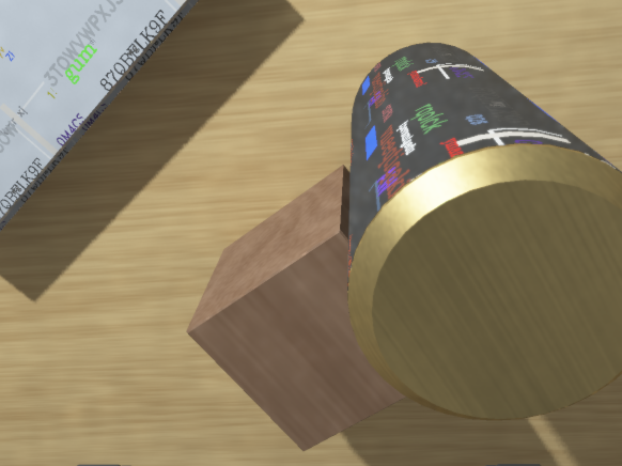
depth at the block at pixel (293, 319): 18.4 centimeters
depth at the can at pixel (487, 244): 9.1 centimeters
depth at point (559, 117): 21.4 centimeters
depth at point (509, 31): 20.3 centimeters
depth at point (274, 434): 28.6 centimeters
depth at point (620, 350): 9.7 centimeters
measured depth of point (33, 228): 24.7 centimeters
